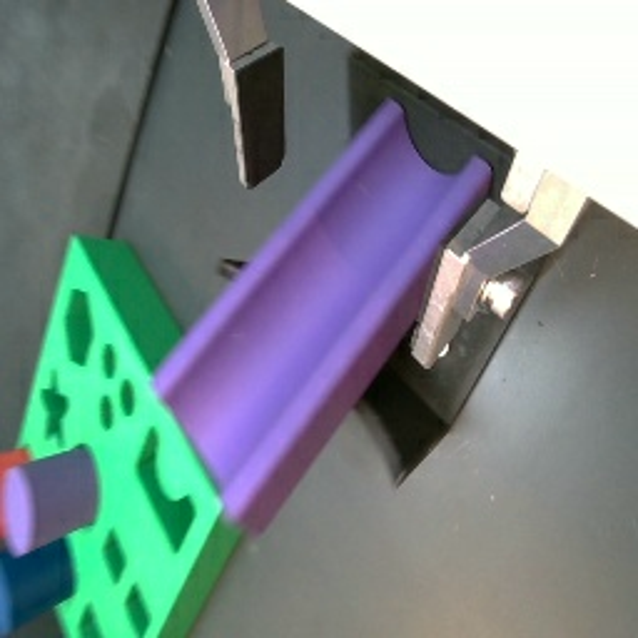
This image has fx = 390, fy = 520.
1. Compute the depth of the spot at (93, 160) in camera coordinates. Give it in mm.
about 357 millimeters
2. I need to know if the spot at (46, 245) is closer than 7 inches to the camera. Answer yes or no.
no
